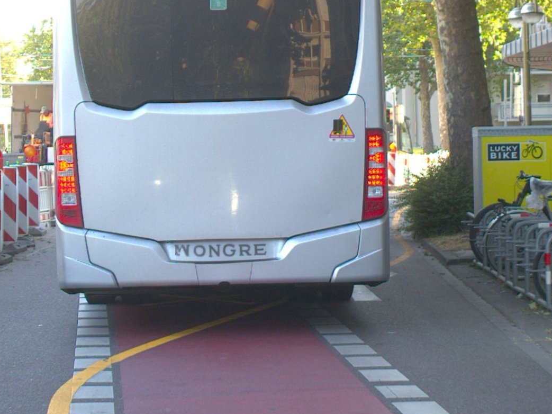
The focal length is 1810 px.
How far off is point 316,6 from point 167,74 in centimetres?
118

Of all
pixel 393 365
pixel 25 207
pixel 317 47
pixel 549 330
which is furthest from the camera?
pixel 25 207

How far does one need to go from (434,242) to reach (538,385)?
15.2m

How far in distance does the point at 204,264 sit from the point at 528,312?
3.70 m

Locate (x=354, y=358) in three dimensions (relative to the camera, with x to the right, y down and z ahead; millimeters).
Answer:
(535, 1035, 12535)

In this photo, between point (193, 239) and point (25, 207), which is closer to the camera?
point (193, 239)

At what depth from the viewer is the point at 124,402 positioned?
10.5 meters

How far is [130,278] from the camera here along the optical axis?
13.1 meters

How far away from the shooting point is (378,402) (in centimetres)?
1042

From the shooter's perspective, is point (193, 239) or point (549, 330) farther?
point (549, 330)

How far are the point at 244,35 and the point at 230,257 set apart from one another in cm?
159

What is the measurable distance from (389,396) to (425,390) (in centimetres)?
36

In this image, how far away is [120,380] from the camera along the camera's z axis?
37.7ft

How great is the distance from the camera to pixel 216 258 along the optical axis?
42.9ft

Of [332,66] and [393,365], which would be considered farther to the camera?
[332,66]

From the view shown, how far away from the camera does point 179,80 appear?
13031mm

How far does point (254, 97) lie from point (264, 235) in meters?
0.99

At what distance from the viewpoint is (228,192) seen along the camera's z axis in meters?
13.1

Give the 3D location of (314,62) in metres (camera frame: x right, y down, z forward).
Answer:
(0.28, -1.04, 13.09)

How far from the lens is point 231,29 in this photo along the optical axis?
13.0 meters

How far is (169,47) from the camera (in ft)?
42.7

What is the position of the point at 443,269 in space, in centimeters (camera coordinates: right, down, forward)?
(190, 71, 2081)

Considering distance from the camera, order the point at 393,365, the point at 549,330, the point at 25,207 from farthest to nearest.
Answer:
the point at 25,207, the point at 549,330, the point at 393,365
